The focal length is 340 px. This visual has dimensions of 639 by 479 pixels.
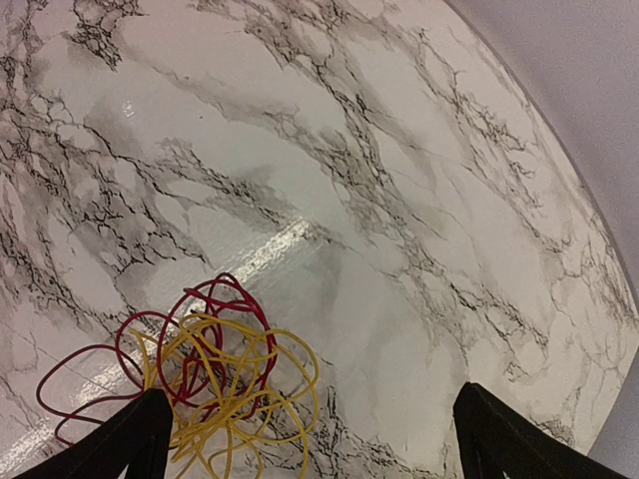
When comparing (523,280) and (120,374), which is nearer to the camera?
(120,374)

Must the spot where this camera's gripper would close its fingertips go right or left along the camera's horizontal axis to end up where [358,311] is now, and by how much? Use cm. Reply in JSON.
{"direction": "right", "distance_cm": 2.8}

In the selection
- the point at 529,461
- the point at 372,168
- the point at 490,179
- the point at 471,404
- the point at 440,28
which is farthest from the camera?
the point at 440,28

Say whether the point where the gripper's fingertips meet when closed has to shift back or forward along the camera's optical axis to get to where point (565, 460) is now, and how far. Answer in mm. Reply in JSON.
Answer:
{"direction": "back", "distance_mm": 46}

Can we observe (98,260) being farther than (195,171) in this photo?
No

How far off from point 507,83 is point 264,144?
262 millimetres

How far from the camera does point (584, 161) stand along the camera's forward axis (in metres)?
0.300

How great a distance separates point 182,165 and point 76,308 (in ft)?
0.350

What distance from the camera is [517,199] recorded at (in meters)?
0.258

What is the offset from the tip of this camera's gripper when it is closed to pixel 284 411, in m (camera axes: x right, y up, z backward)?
(-0.017, -0.049, -0.088)

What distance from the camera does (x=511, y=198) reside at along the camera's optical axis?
0.256 m

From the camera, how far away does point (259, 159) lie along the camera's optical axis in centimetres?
20.7

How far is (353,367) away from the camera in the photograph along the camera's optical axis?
197mm

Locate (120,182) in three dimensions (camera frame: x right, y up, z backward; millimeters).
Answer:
(-114, 33, -183)

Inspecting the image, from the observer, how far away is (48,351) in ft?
0.502

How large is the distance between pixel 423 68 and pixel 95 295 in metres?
0.295

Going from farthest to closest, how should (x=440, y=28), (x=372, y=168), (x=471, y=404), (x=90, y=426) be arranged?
(x=440, y=28)
(x=372, y=168)
(x=90, y=426)
(x=471, y=404)

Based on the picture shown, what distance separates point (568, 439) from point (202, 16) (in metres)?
0.501

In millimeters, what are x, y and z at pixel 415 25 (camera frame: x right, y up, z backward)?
(97, 197, -269)

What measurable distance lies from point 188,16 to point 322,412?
29.2 centimetres

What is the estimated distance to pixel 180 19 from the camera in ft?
0.697

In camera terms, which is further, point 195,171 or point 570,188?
point 570,188

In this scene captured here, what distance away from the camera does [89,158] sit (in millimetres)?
180

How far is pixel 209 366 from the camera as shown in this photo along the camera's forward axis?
6.80 inches

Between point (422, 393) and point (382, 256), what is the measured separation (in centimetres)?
9.6

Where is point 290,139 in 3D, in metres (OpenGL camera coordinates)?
(-0.014, 0.063, -0.215)

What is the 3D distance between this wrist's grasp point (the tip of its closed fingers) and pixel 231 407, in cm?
10.3
